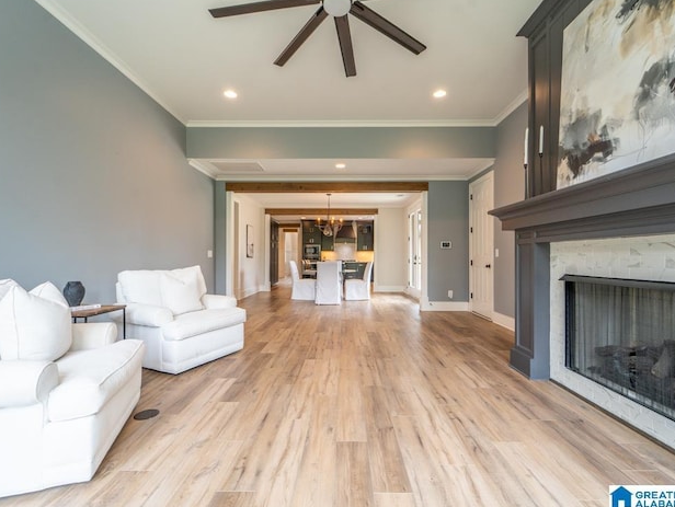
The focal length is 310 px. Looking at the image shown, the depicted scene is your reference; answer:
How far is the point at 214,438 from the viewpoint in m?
1.77

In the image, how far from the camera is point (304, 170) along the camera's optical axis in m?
5.62

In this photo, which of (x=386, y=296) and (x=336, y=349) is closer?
(x=336, y=349)

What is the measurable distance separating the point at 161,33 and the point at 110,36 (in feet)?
1.64

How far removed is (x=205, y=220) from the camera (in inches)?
222

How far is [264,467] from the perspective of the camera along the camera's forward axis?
1533 mm

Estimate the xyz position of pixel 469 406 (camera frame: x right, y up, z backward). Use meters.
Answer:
(0.90, -1.04, -2.13)

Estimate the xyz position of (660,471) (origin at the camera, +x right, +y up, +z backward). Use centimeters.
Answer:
(152, -103, -146)

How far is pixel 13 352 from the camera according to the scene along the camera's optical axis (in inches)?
60.8

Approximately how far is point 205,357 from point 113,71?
307cm

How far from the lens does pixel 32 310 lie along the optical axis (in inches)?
63.0

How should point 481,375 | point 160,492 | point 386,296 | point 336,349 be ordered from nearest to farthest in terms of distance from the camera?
point 160,492, point 481,375, point 336,349, point 386,296

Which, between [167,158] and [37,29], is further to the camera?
[167,158]

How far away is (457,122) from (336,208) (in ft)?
16.8

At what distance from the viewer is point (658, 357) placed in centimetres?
174

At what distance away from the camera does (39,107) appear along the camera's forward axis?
97.7 inches

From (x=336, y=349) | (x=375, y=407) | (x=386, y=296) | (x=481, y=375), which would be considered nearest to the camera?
(x=375, y=407)

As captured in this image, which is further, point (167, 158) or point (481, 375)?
point (167, 158)

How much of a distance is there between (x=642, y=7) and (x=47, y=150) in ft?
13.6

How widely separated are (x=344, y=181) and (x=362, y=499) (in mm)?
5460

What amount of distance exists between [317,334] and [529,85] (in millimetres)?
3556

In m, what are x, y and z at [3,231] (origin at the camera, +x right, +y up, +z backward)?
(-2.34, 0.15, -2.22)

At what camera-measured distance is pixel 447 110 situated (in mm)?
4335
